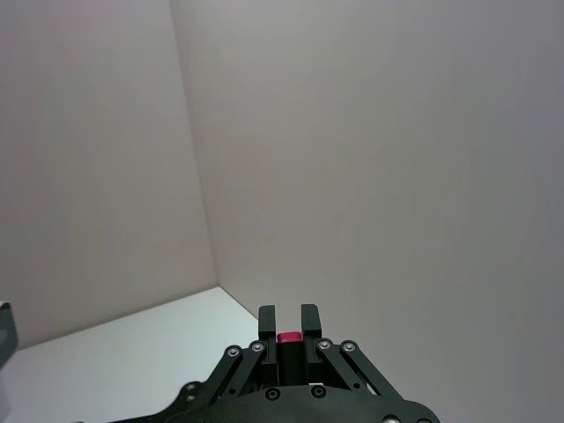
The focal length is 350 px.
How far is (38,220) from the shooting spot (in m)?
0.698

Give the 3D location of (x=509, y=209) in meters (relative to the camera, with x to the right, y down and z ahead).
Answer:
(0.164, -0.002, 0.246)

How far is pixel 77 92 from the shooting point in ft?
2.258

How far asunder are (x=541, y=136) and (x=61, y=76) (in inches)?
30.57

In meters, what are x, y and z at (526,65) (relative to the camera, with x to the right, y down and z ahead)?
(0.156, -0.093, 0.218)

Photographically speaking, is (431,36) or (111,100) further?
(111,100)

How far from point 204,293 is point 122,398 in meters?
0.324

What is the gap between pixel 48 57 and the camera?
65.7 centimetres

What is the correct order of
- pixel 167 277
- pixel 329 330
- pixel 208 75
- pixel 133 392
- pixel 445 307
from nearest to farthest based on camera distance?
1. pixel 445 307
2. pixel 329 330
3. pixel 133 392
4. pixel 208 75
5. pixel 167 277

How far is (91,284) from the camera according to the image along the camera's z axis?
76.7 centimetres

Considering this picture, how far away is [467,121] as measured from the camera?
0.259 m

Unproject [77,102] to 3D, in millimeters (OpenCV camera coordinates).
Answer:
(-408, -219, 691)

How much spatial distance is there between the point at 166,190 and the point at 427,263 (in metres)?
0.634

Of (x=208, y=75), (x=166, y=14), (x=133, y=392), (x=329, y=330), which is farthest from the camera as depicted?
(x=166, y=14)

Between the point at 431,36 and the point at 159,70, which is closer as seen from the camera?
the point at 431,36

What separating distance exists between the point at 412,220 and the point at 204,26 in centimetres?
52.4

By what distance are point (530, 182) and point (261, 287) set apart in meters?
0.514

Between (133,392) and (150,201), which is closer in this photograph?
(133,392)

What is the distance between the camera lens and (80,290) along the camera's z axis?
76.0cm

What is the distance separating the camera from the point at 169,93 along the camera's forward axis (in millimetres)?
767

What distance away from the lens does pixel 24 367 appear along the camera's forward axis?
688mm

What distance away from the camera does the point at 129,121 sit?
740mm

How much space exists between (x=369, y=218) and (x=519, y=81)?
18.7cm
